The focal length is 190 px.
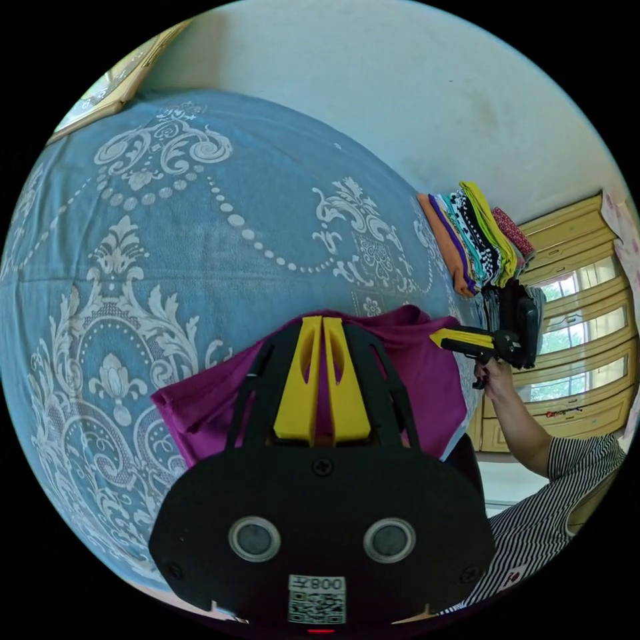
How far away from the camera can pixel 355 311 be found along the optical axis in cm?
35.5

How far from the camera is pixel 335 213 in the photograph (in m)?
0.383

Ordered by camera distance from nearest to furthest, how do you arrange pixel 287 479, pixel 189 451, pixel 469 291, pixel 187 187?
pixel 287 479, pixel 189 451, pixel 187 187, pixel 469 291

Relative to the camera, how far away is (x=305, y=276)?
1.000ft

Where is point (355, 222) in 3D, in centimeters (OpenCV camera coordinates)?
(8.2, -25.5, 41.8)

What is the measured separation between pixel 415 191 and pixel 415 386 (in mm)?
1068

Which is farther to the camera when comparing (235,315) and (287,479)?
(235,315)

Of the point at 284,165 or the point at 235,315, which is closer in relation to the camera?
the point at 235,315

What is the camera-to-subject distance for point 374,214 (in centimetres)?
48.2

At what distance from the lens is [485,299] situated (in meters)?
1.090

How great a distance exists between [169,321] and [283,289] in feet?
0.541

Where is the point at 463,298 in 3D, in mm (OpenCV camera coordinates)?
(821, -160, 895)

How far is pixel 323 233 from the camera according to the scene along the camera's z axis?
0.348 meters

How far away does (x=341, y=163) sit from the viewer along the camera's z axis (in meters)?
0.450

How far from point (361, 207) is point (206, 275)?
43.9 centimetres

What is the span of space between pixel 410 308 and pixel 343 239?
0.734ft

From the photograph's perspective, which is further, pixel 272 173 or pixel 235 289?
pixel 272 173

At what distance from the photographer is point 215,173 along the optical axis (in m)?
0.235

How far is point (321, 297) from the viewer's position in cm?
31.7

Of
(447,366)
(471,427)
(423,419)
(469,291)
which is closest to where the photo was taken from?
(423,419)

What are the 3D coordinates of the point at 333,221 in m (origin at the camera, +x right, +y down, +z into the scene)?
(0.026, -0.228, 0.373)

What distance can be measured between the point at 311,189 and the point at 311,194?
16mm

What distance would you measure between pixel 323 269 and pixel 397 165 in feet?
2.949
